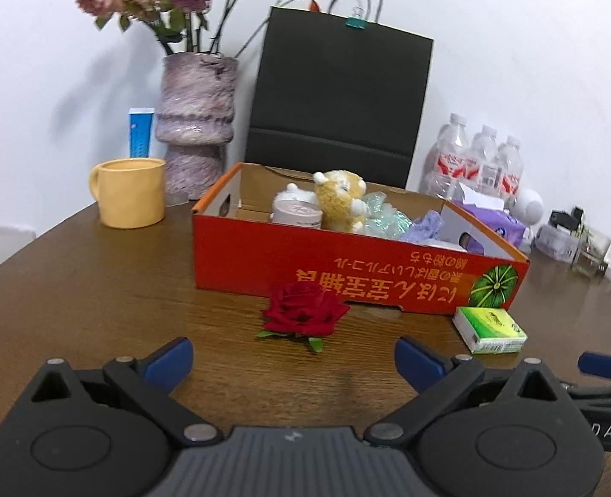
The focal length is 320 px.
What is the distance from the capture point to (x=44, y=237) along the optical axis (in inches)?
11.86

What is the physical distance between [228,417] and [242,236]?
0.137 metres

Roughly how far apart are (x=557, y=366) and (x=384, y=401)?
0.691 feet

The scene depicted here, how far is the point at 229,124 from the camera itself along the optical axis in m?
0.478

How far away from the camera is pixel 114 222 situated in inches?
13.83

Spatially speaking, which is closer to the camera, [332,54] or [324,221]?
[324,221]

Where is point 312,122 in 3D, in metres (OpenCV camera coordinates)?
(0.011, -0.185, 0.440)

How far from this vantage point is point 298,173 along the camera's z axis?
452 mm

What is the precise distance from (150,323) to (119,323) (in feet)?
0.081

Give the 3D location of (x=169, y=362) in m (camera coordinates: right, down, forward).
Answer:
(-0.054, 0.046, 0.114)

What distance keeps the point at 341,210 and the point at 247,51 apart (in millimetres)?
380

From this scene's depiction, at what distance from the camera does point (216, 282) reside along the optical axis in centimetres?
26.4

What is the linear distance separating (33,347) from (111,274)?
116mm

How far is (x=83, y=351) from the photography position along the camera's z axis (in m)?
0.171

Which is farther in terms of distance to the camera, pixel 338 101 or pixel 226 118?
pixel 226 118

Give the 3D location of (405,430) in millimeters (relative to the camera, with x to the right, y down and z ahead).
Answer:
(22, 39, 59)

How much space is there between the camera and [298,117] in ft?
1.438

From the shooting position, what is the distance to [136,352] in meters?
0.185

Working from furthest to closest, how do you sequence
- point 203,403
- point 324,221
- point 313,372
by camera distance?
point 324,221 → point 313,372 → point 203,403

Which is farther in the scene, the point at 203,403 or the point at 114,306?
the point at 114,306

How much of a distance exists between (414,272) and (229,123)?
1.233 feet

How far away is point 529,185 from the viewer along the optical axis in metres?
0.601

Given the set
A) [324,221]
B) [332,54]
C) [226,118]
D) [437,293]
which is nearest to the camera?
[437,293]
